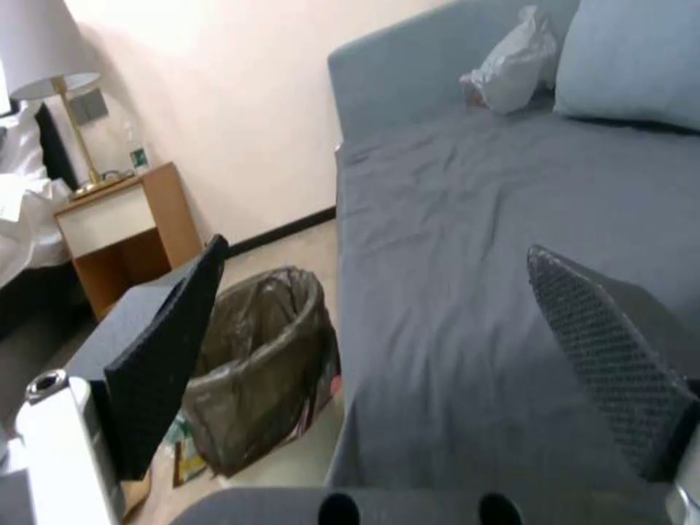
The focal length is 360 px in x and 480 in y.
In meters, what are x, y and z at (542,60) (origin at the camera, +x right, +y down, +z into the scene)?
(0.437, -0.345, 0.797)

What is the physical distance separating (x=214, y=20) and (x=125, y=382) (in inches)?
67.66

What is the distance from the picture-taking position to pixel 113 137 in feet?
5.25

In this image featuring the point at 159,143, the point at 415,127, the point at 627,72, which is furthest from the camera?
the point at 159,143

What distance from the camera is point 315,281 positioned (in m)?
0.58

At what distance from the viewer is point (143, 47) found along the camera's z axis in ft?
4.96

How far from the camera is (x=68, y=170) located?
1.61 metres

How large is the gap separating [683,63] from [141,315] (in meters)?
0.68

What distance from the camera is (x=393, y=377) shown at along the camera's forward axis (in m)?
0.30

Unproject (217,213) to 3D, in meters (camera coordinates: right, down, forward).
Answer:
(-0.657, -0.183, 1.746)

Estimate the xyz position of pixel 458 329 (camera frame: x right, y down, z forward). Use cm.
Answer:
(9.5, 4.5, 31.3)

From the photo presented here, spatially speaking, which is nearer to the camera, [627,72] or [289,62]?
[627,72]

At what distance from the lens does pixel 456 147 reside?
2.652 feet

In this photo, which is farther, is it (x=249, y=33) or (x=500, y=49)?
(x=249, y=33)

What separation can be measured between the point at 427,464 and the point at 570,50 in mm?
727

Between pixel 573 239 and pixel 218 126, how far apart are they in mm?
1578

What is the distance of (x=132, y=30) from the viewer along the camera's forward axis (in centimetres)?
149.0

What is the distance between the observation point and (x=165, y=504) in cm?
68.6

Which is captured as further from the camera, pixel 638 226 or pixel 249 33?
pixel 249 33

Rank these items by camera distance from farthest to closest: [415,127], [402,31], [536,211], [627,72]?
[402,31] > [415,127] > [627,72] > [536,211]

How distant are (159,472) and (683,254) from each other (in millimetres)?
911

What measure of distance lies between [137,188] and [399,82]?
1.10 metres

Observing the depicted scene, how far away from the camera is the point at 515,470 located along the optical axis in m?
0.30
